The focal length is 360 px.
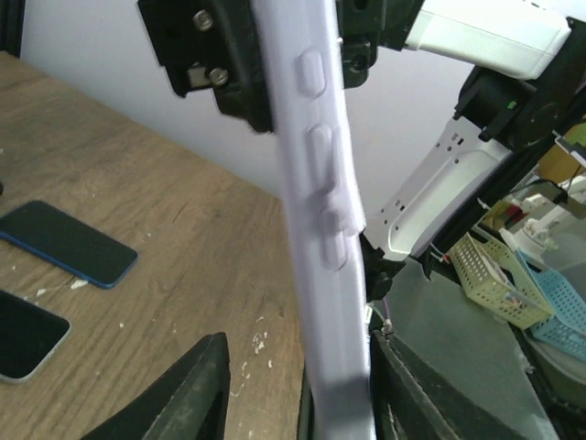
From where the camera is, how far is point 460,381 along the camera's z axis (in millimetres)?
609

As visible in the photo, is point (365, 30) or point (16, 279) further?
point (16, 279)

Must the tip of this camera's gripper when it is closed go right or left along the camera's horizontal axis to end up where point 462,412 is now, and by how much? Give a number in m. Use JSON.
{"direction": "right", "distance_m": 0.026}

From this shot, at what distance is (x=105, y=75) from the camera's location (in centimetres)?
74.6

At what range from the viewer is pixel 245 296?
51.7 cm

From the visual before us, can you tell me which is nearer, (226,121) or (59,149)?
(59,149)

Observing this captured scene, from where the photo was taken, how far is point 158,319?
0.419m

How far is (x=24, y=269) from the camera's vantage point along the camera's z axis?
0.383 m

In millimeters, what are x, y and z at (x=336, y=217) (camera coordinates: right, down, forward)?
(7, -1, 65)

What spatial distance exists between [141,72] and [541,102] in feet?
2.322

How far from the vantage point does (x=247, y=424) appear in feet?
1.238

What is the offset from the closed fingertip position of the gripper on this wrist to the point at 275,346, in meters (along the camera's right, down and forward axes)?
(-0.029, 0.128, 0.381)

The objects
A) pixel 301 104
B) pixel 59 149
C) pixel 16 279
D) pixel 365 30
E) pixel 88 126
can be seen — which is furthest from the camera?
pixel 88 126

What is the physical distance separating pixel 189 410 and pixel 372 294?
0.465m

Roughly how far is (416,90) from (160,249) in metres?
0.553

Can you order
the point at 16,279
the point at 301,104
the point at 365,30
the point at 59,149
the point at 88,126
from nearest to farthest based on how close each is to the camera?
the point at 301,104
the point at 365,30
the point at 16,279
the point at 59,149
the point at 88,126

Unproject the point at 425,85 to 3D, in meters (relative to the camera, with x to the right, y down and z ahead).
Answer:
(0.249, -0.266, 0.691)

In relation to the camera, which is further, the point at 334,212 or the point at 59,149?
the point at 59,149

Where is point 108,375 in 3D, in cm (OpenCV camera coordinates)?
(-18.3, 14.8, 34.6)

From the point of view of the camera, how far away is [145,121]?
0.785m

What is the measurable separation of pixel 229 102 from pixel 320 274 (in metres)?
0.102

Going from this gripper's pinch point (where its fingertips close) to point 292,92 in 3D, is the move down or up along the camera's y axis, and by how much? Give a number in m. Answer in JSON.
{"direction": "up", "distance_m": 0.057}

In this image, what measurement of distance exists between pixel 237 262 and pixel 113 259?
0.181 meters

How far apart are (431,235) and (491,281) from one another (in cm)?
17.1

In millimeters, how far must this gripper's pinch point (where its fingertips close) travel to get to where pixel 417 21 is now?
257

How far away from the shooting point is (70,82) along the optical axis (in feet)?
2.496

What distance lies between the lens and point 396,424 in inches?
3.16
